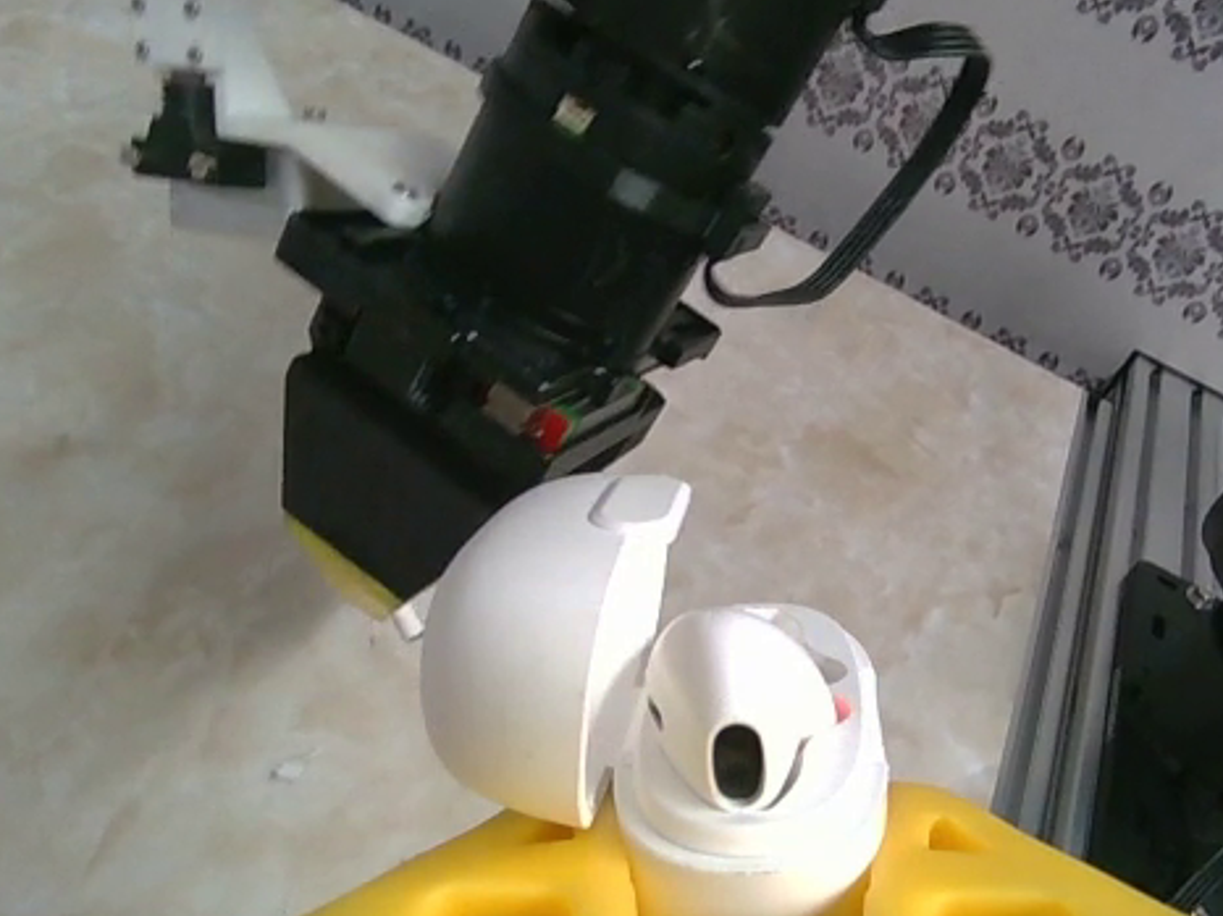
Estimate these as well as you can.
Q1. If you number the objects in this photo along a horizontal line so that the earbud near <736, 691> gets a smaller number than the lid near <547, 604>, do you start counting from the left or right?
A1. right

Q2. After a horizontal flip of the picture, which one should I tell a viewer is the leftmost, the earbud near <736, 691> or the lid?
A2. the earbud

